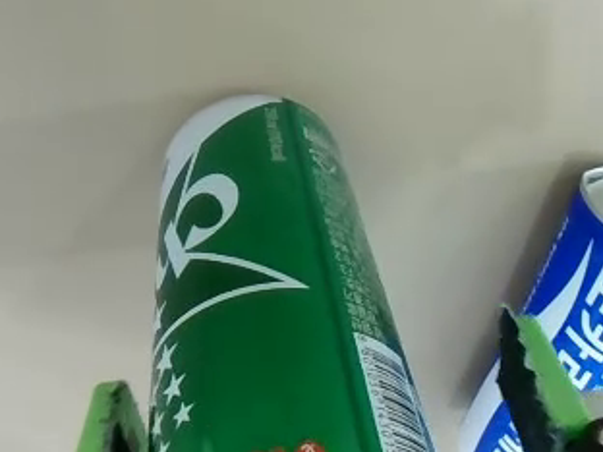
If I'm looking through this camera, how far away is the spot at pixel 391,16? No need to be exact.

18 cm.

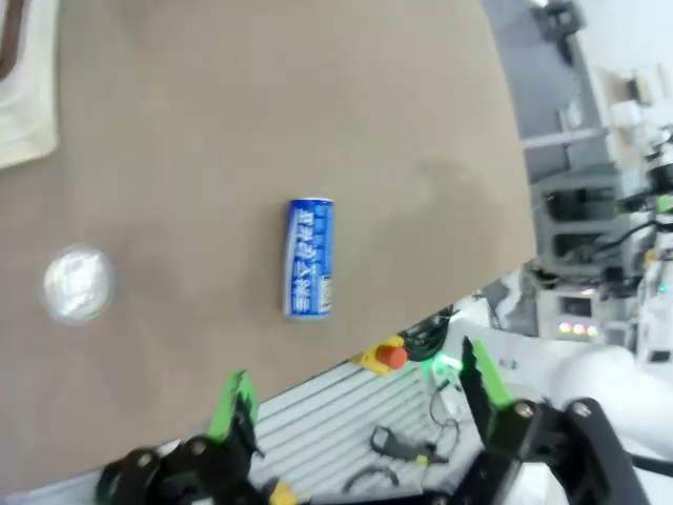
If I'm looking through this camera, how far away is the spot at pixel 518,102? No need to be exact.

231 cm.

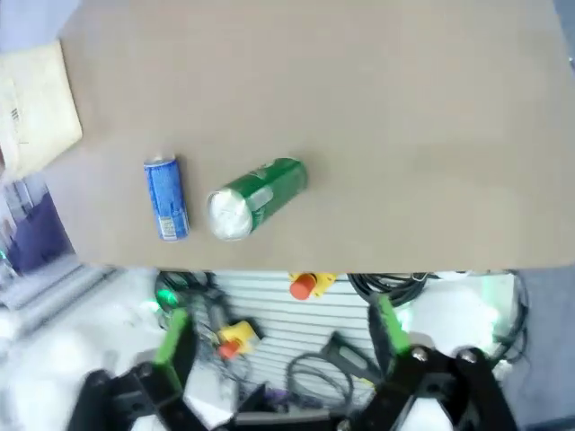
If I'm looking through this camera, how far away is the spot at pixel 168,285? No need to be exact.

85 cm.

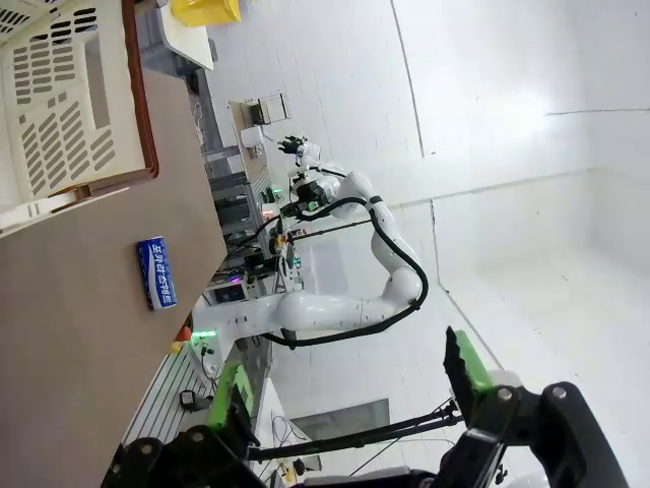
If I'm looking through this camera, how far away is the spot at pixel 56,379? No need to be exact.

35 cm.

